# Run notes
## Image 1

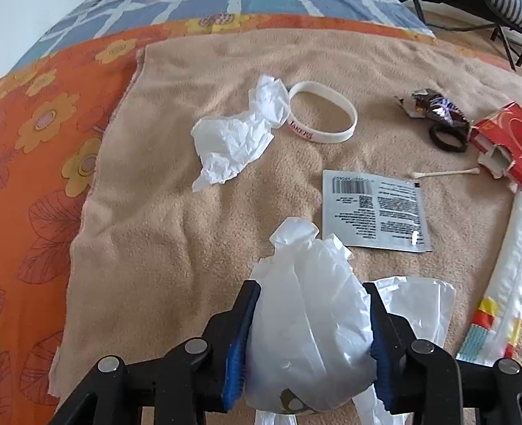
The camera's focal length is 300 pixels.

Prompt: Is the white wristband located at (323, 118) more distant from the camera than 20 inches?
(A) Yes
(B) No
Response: B

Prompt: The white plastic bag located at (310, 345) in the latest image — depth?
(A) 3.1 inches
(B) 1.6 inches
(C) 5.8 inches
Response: A

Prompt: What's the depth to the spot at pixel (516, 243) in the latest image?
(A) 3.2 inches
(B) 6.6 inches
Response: B

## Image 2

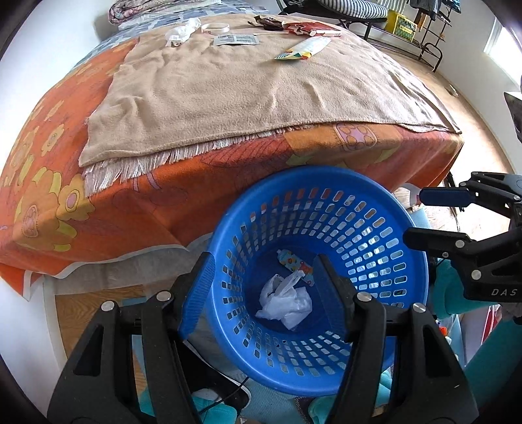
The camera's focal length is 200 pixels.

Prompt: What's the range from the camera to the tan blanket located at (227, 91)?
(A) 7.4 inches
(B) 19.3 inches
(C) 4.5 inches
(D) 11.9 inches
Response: A

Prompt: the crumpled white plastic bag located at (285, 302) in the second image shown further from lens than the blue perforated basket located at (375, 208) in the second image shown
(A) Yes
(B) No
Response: A

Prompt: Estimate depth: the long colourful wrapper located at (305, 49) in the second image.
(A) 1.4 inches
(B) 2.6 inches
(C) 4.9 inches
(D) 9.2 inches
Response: D

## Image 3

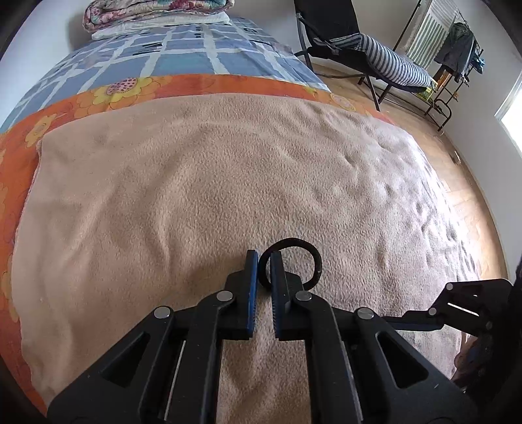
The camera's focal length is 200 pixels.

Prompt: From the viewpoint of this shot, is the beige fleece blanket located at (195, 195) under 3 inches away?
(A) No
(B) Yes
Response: A

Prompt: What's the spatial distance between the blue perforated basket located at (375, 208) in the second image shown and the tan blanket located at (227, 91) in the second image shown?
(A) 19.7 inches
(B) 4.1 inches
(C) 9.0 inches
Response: C

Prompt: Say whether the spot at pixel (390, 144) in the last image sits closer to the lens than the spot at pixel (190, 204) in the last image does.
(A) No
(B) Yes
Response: A

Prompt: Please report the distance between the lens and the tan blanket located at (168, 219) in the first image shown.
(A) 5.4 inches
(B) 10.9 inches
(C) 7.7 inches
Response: C

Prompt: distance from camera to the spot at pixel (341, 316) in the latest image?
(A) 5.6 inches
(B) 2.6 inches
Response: B

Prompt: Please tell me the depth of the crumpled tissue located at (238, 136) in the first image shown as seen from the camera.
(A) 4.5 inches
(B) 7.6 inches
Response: B

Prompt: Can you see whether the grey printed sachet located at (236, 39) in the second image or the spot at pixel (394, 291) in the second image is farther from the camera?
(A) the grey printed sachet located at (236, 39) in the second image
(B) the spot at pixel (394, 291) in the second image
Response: A

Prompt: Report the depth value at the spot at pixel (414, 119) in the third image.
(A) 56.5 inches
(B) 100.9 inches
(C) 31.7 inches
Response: A

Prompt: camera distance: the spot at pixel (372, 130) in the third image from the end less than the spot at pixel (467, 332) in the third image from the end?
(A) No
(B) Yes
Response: A

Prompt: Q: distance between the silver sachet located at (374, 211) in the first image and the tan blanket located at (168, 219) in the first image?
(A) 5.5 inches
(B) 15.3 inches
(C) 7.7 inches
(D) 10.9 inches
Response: A

